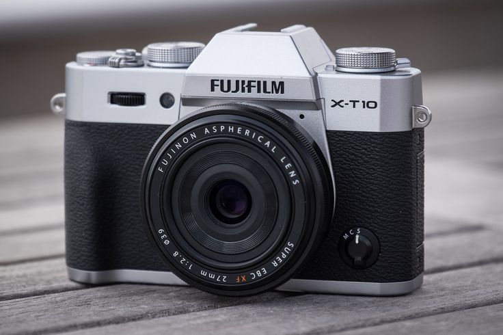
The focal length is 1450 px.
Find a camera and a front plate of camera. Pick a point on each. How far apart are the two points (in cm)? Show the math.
Camera: at (245, 165), depth ≈ 45.6 cm
Front plate of camera: at (236, 198), depth ≈ 46.6 cm
Offset in the image plane ≈ 1.1 cm
Depth offset = 46.6 − 45.6 = 1.0 cm
Distance = √(offset in the image plane² + depth offset²) = √(1.1² + 1.0²) = 1.5 cm
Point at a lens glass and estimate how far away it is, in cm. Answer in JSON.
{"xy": [229, 202], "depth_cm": 46.7}
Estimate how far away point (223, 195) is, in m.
0.468
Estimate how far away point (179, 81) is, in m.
0.470
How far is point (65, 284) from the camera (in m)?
0.488
